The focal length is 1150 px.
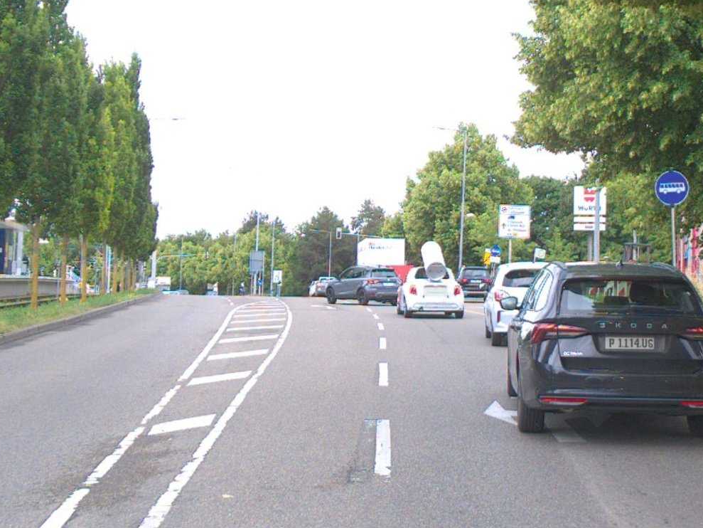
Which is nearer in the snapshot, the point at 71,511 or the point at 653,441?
the point at 71,511

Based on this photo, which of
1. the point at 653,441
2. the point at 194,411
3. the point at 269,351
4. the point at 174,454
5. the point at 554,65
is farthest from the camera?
the point at 554,65

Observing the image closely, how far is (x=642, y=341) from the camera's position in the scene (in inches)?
352

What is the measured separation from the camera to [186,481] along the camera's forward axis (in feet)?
26.0

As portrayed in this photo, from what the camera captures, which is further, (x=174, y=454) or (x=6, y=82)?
(x=6, y=82)

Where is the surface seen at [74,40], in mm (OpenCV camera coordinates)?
(-7380, -5662, 30607)

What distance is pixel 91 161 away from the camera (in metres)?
35.6

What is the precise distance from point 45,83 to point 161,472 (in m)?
18.5

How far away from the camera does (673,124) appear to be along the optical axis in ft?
70.2

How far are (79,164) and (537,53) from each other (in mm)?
13160

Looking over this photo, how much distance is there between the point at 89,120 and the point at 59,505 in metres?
24.8

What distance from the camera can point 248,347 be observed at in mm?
19668

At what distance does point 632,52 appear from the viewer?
20.8 meters

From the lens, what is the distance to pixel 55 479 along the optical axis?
7934 millimetres

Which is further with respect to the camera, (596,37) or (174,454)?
(596,37)

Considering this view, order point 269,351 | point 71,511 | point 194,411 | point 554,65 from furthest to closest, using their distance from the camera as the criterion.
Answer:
point 554,65 → point 269,351 → point 194,411 → point 71,511

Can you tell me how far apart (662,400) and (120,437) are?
178 inches

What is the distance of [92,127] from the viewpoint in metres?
36.1

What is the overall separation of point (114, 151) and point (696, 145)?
2458cm

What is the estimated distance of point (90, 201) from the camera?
1407 inches

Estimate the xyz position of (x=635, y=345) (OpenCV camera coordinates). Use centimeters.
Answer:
(222, 61, 894)

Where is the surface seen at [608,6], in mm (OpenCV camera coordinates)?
(2536, -2423, 11242)

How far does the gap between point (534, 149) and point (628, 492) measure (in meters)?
18.9
